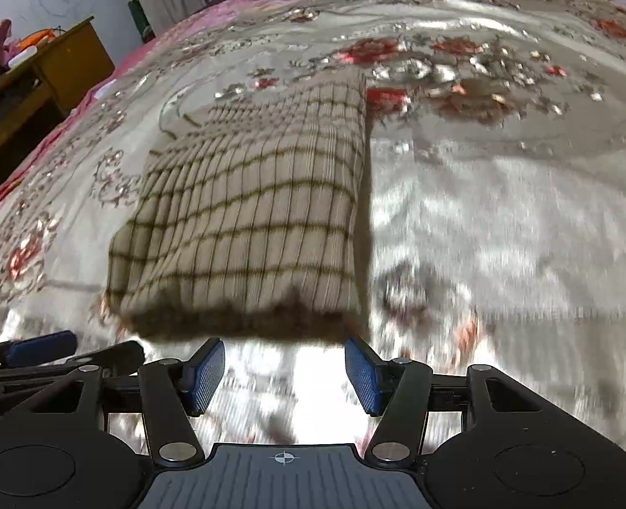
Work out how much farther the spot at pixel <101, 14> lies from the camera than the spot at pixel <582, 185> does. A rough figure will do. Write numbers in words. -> one thousand three hundred eighty-nine millimetres
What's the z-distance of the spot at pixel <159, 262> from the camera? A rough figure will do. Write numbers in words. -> two hundred thirty-four millimetres
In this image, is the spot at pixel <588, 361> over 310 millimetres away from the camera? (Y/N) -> N
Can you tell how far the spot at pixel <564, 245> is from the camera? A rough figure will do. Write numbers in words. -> two hundred nine millimetres
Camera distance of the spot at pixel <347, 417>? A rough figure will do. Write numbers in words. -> one hundred eighty-three millimetres
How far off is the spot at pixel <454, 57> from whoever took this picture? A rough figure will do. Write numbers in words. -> four hundred fifteen millimetres
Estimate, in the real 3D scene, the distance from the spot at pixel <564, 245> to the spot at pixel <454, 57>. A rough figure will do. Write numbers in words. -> three hundred thirty-one millimetres
